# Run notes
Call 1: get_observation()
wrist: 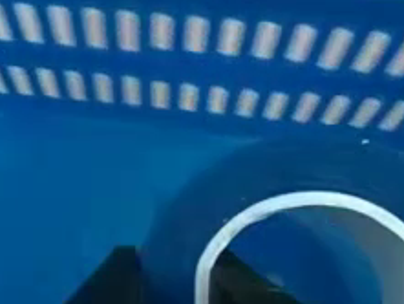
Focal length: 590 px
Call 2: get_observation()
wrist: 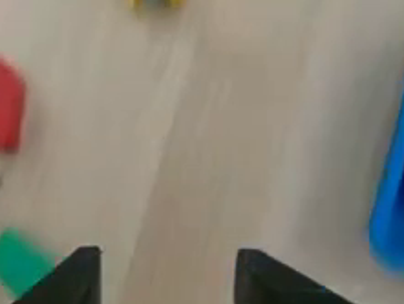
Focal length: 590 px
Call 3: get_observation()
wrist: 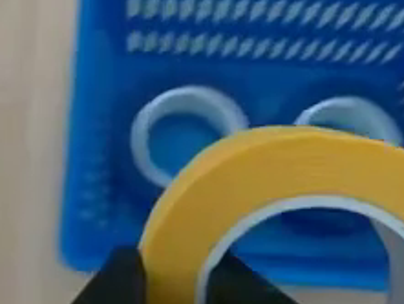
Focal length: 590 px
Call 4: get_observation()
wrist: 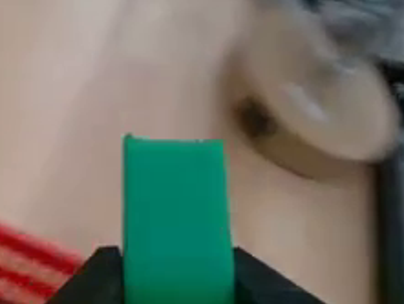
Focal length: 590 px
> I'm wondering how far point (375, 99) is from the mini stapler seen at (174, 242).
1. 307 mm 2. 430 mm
2
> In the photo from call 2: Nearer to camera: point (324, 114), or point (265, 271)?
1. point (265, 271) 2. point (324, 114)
1
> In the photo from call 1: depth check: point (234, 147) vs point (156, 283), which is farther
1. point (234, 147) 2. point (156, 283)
1
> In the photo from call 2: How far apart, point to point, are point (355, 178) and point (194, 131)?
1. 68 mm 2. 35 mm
1
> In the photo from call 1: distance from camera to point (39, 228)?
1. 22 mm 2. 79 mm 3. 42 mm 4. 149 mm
4
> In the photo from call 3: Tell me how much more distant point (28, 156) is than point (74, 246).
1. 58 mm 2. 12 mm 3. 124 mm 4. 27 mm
1
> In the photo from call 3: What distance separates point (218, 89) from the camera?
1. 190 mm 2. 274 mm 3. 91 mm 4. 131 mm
2
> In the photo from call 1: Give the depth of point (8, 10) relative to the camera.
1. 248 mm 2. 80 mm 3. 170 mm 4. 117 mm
4
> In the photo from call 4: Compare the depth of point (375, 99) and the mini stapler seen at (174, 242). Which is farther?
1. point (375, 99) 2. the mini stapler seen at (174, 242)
1
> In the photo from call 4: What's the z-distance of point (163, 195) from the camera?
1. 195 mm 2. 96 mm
2
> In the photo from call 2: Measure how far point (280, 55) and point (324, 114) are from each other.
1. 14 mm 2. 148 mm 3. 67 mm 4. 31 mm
4
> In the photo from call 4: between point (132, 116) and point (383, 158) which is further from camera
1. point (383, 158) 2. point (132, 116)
1
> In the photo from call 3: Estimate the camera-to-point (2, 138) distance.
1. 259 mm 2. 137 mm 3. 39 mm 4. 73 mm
1
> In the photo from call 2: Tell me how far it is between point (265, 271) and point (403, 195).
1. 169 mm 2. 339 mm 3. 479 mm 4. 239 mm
1
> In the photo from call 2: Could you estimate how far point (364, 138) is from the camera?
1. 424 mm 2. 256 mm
2
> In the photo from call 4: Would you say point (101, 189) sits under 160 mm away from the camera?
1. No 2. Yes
1
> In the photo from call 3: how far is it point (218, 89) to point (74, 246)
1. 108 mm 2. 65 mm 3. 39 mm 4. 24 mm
1
